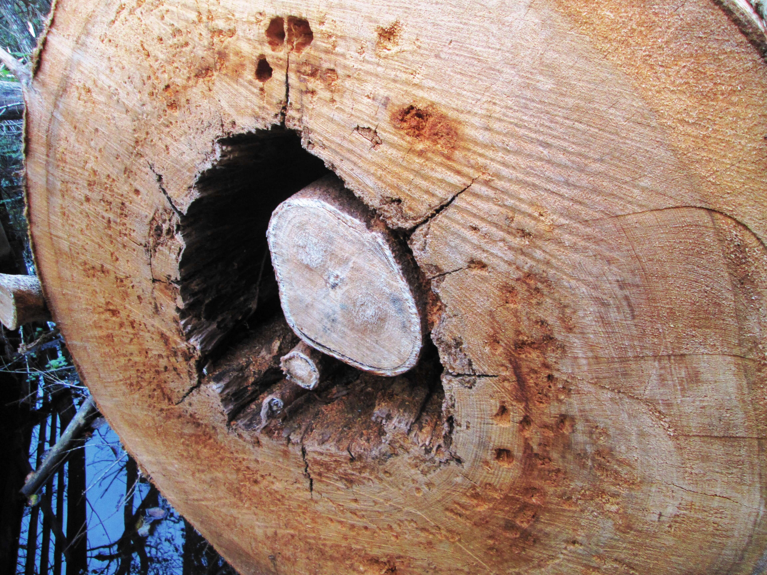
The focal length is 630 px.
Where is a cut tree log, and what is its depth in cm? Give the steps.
Location: (346, 280)
Edge pixels: (295, 195), (401, 372)
Size in pixels = √((401 - 295)² + (372 - 195)²) = 206 px
True size ≈ 16.7 cm
Depth = focal length × true size / size in pixels = 630 × 16.7 / 206 = 51.1 cm
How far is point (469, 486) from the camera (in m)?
0.55
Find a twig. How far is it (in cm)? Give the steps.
Location: (62, 447)
Edge pixels: (25, 496), (94, 403)
Size in pixels = √((94 - 25)² + (496 - 403)²) = 116 px
True size ≈ 19.1 cm
Depth = focal length × true size / size in pixels = 630 × 19.1 / 116 = 103.7 cm
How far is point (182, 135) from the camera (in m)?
0.53
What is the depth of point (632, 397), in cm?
44.6
